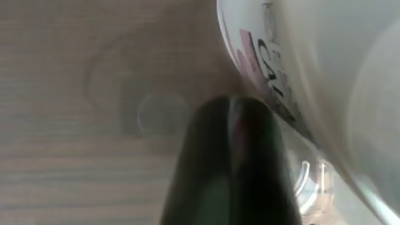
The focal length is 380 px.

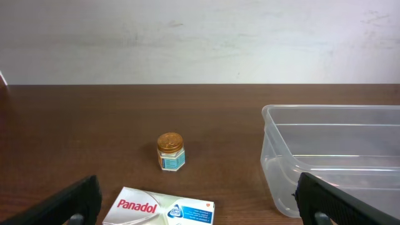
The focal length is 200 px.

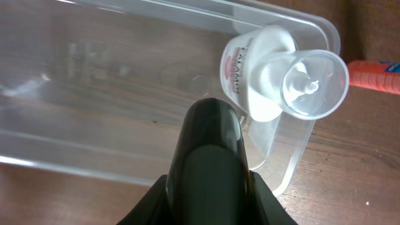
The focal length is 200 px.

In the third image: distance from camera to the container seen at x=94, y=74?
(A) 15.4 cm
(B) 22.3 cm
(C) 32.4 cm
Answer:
B
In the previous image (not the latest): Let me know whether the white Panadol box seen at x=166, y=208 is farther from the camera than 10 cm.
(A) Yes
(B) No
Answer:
A
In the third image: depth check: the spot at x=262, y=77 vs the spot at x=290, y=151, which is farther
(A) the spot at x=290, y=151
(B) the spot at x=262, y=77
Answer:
A
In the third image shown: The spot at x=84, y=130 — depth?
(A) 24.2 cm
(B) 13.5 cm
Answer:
A
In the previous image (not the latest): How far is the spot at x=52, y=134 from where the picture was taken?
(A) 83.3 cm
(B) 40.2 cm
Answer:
B
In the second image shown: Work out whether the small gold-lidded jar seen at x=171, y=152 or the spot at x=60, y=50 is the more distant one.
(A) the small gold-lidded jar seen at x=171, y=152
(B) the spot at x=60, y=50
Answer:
B
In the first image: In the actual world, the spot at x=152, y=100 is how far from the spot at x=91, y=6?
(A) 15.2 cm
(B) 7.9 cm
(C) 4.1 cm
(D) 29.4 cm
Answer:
C
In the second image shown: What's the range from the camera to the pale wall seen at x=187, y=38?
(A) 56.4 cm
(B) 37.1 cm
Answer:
A
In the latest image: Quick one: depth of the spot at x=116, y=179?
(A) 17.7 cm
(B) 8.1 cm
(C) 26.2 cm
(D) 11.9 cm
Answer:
C
